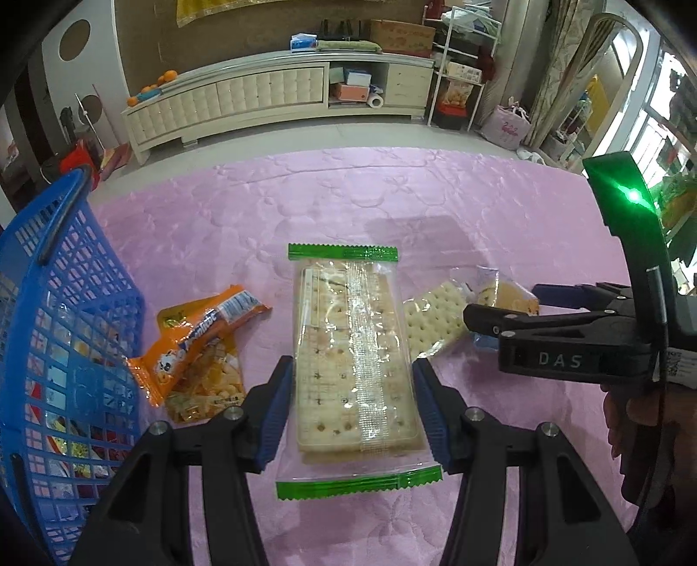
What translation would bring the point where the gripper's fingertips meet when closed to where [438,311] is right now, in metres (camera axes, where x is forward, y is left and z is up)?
(0.042, -0.057, 0.021)

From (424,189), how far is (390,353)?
211 mm

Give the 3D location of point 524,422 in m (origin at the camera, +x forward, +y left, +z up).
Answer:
(0.147, -0.124, -0.094)

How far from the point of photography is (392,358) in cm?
11.5

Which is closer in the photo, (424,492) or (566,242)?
(424,492)

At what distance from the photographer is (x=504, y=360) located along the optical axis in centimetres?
10.6

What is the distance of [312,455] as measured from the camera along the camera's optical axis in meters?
0.094

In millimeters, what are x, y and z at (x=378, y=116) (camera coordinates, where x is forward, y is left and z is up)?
(1292, -147, 1008)

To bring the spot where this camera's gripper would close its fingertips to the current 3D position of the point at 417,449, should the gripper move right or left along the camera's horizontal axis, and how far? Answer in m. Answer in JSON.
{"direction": "right", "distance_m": 0.028}

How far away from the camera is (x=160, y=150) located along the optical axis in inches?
42.22

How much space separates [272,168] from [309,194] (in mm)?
69

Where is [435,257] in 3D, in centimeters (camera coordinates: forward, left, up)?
(21.7, -7.0, 2.9)

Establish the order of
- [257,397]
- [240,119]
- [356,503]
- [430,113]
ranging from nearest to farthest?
[257,397] → [356,503] → [240,119] → [430,113]

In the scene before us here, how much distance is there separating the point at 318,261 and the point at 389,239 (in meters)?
0.103

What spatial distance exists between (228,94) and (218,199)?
3.867 feet

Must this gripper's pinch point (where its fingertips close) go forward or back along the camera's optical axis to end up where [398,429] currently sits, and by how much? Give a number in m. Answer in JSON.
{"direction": "back", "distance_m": 0.031}

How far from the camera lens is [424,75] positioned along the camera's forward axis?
104.5 cm

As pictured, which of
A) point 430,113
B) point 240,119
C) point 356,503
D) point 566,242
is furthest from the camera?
point 430,113

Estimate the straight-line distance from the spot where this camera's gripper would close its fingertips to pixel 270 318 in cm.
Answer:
7.5

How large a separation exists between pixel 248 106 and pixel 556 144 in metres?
2.027

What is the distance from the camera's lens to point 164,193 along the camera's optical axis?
24.4 centimetres

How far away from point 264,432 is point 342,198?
0.728 ft

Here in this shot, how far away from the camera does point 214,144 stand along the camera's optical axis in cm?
107.4

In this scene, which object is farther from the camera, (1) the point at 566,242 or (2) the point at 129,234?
(1) the point at 566,242

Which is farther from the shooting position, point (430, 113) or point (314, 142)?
point (430, 113)

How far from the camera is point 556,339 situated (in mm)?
88

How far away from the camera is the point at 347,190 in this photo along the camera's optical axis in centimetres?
25.4
